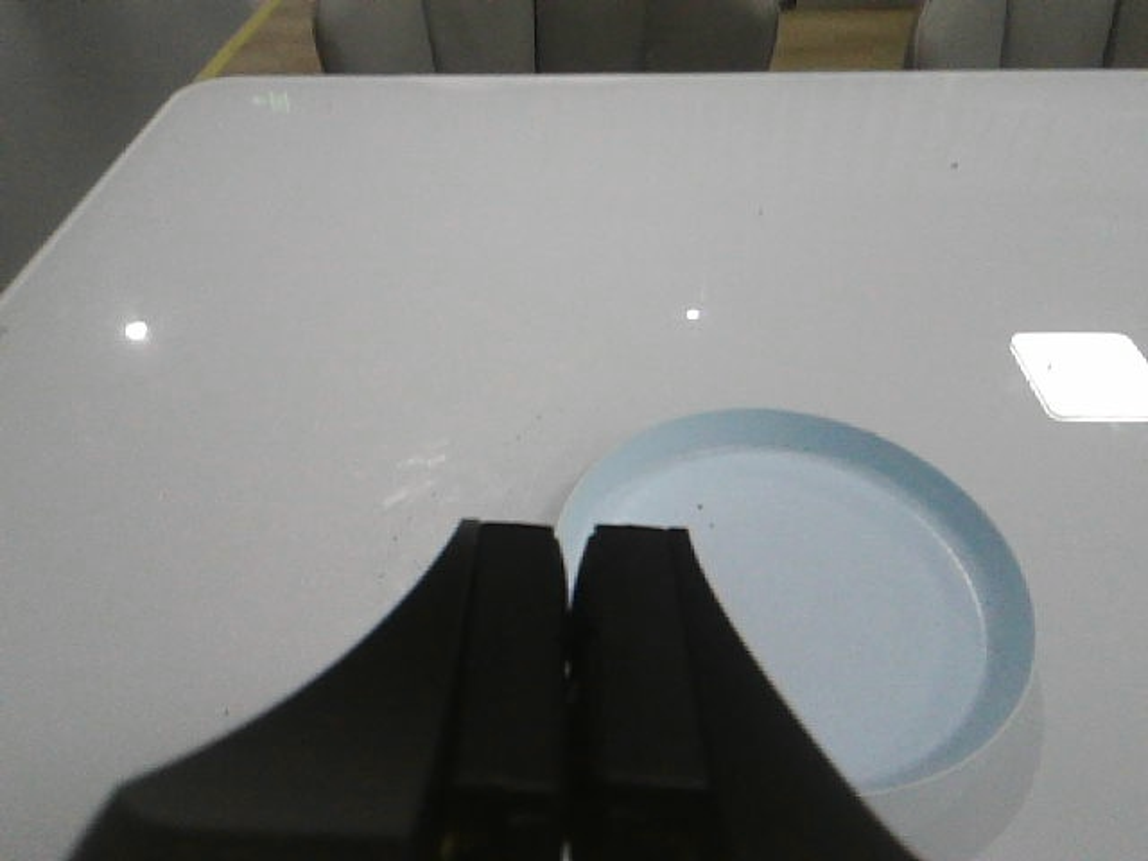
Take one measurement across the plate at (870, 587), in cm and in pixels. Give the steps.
Actual size ≈ 18.8 cm
Opposite edges: (640, 434), (1010, 714)
Size in pixels = √((1010 - 640)² + (714 - 434)²) = 464 px
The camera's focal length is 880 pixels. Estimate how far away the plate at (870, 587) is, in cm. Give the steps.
Depth = focal length · actual size / size in pixels = 880 · 18.8 / 464 = 35.7 cm
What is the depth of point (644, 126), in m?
0.712
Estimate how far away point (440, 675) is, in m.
0.080
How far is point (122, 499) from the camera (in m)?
0.408
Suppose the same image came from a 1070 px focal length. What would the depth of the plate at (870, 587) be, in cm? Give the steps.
Depth = focal length · actual size / size in pixels = 1070 · 18.8 / 464 = 43.4 cm
